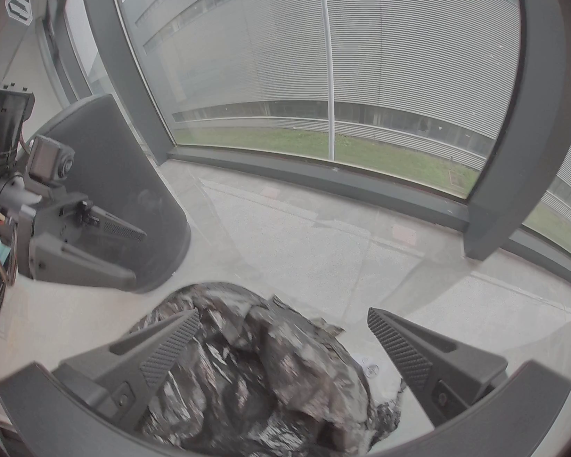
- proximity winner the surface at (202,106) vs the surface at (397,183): The surface at (397,183).
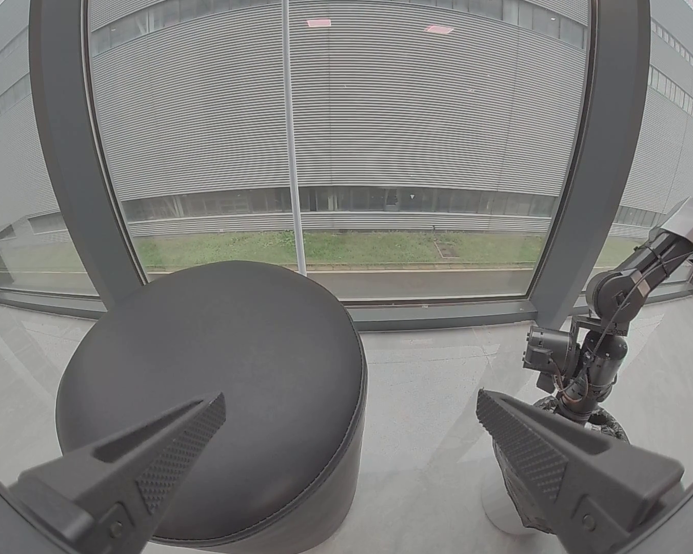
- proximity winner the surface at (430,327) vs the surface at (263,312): The surface at (263,312).
